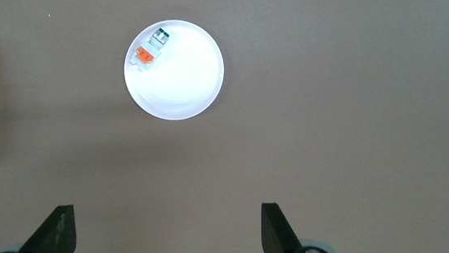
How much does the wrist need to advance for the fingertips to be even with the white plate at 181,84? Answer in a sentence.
Ignoring sideways offset, the white plate at 181,84 is ahead of the fingertips along the tool axis by 44.6 cm.

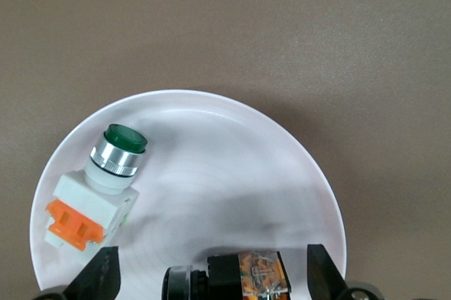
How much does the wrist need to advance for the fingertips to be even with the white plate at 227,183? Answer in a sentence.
Ignoring sideways offset, the white plate at 227,183 is ahead of the fingertips along the tool axis by 3.0 cm.

